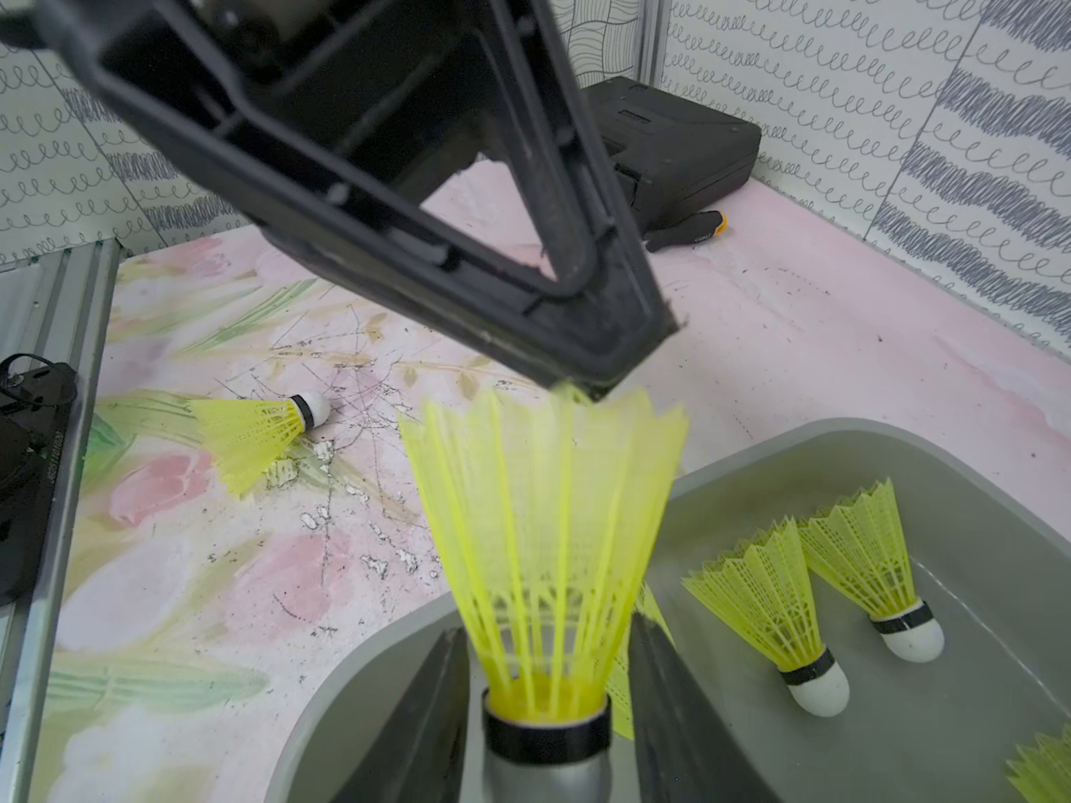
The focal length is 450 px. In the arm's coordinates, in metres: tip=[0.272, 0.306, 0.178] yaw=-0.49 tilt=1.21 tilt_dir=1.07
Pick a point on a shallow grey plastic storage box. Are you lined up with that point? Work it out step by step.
Shallow grey plastic storage box: at (1061, 650)
Going straight down, the gripper lands at: (547, 649)
Offset right in the image ≈ 0.247 m
Offset up in the image ≈ 0.034 m
Image right, in the arm's axes = (cos(yaw), sin(yaw)) = (cos(-0.49), sin(-0.49)) = (0.882, -0.471)
Image up, in the arm's axes = (-sin(yaw), cos(yaw)) = (0.471, 0.882)
Move = offset right × image right + offset up × image up = 0.247 × (0.882, -0.471) + 0.034 × (0.471, 0.882) = (0.234, -0.086) m
Target = tip + move = (0.272, 0.306) + (0.234, -0.086) = (0.506, 0.220) m
Length of the move = √(0.234² + (-0.086)²) = 0.249 m
Lined up (within 0.02 m)? 0.249 ≥ 0.02, so no
